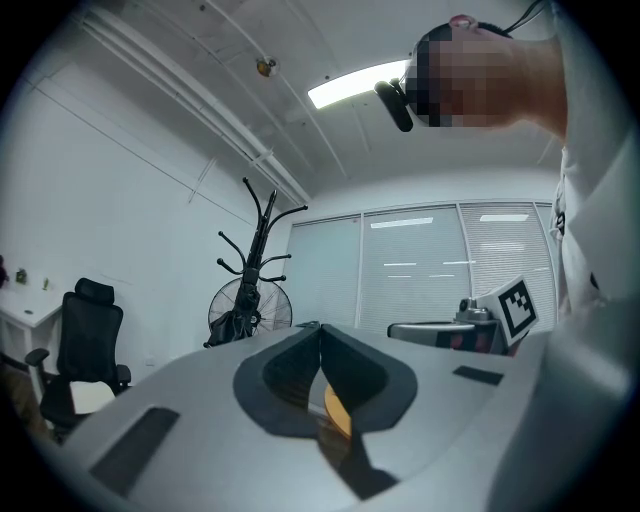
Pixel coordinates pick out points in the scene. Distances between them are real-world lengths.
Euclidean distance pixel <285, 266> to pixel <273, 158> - 1.39 metres.
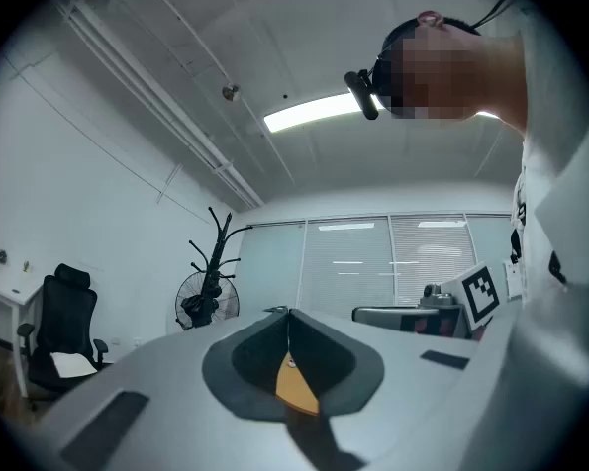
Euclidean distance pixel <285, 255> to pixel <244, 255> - 0.72 metres.
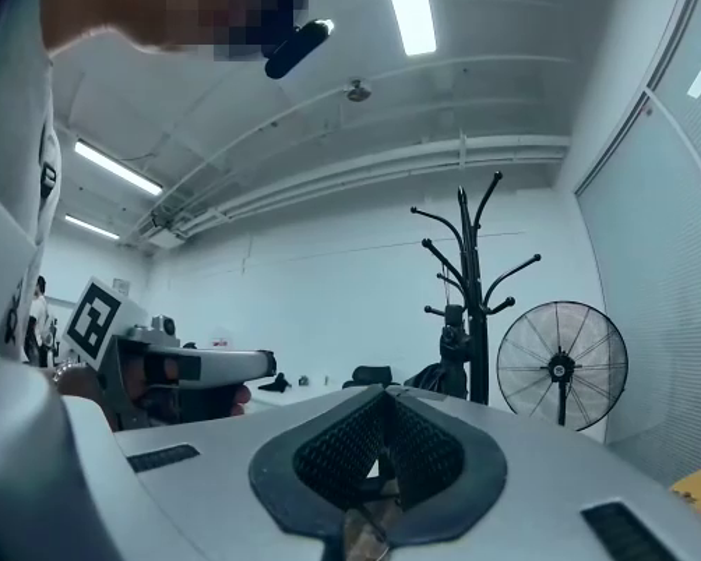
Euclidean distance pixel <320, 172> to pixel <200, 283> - 2.75 metres.
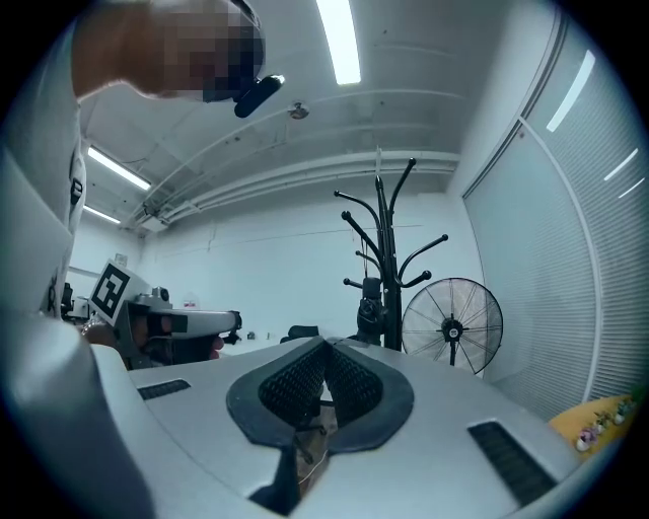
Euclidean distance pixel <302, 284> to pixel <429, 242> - 1.57 metres.
